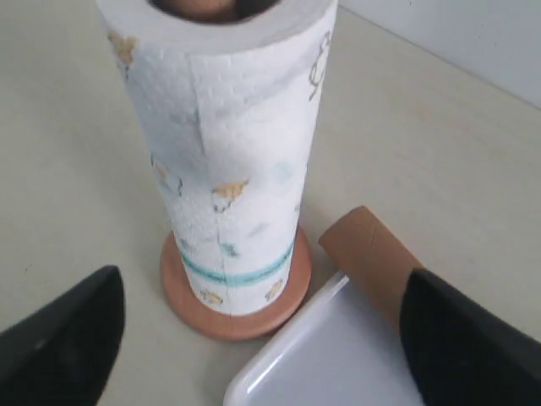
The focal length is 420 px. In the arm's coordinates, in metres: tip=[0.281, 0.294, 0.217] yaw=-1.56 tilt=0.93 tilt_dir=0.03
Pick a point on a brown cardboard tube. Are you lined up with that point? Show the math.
Brown cardboard tube: pixel (363, 247)
Going straight down, the gripper lands at: (268, 395)
Gap right in the picture ≈ 0.070 m
Gap up in the picture ≈ 0.093 m
Picture right, in the arm's axes = (cos(yaw), sin(yaw)) = (cos(-1.56), sin(-1.56)) = (0.011, -1.000)
Picture up, in the arm's axes = (-sin(yaw), cos(yaw)) = (1.000, 0.011)
Move = gap right × picture right + gap up × picture up = 0.070 × (0.011, -1.000) + 0.093 × (1.000, 0.011) = (0.094, -0.069) m
Goal = tip + move = (0.281, 0.294) + (0.094, -0.069) = (0.375, 0.225) m
Distance to move = √(0.094² + (-0.069)²) = 0.117 m
Lined up (within 0.02 m)? 0.117 ≥ 0.02, so no
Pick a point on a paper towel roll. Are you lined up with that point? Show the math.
Paper towel roll: pixel (224, 96)
Going straight down, the gripper lands at: (268, 395)
Gap right in the picture ≈ -0.013 m
Gap up in the picture ≈ 0.053 m
Picture right, in the arm's axes = (cos(yaw), sin(yaw)) = (cos(-1.56), sin(-1.56)) = (0.011, -1.000)
Picture up, in the arm's axes = (-sin(yaw), cos(yaw)) = (1.000, 0.011)
Move = gap right × picture right + gap up × picture up = -0.013 × (0.011, -1.000) + 0.053 × (1.000, 0.011) = (0.053, 0.014) m
Goal = tip + move = (0.281, 0.294) + (0.053, 0.014) = (0.334, 0.308) m
Distance to move = √(0.053² + 0.014²) = 0.055 m
Lined up (within 0.02 m)? 0.055 ≥ 0.02, so no
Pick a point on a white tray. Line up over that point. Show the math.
White tray: pixel (336, 355)
Going straight down, the gripper lands at: (268, 395)
Gap right in the picture ≈ 0.052 m
Gap up in the picture ≈ 0.028 m
Picture right, in the arm's axes = (cos(yaw), sin(yaw)) = (cos(-1.56), sin(-1.56)) = (0.011, -1.000)
Picture up, in the arm's axes = (-sin(yaw), cos(yaw)) = (1.000, 0.011)
Move = gap right × picture right + gap up × picture up = 0.052 × (0.011, -1.000) + 0.028 × (1.000, 0.011) = (0.029, -0.052) m
Goal = tip + move = (0.281, 0.294) + (0.029, -0.052) = (0.310, 0.242) m
Distance to move = √(0.029² + (-0.052)²) = 0.060 m
Already lined up (within 0.02 m)? 0.060 ≥ 0.02, so no
